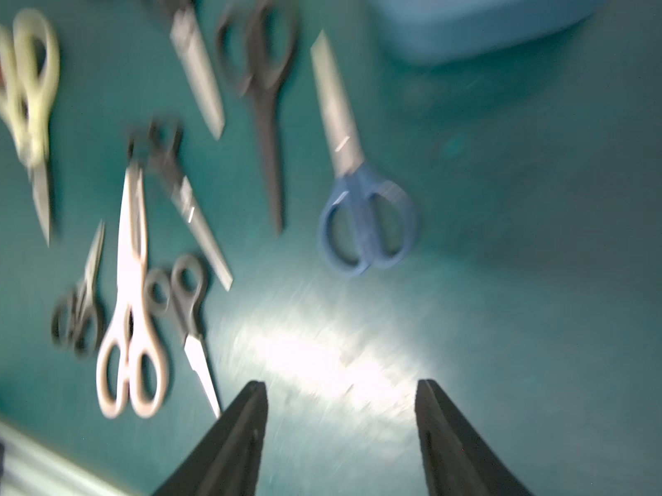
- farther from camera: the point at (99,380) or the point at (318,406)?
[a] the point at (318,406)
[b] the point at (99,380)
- b
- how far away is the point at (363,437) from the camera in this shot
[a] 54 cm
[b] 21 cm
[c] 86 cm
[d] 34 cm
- b
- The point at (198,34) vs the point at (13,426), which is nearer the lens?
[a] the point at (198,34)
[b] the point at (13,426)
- a
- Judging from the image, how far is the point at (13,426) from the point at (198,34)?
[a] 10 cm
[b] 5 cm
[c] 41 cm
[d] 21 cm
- c
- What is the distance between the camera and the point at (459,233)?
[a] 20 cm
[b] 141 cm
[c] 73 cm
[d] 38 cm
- a
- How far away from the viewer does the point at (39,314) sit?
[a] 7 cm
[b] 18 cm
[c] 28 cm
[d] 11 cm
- c
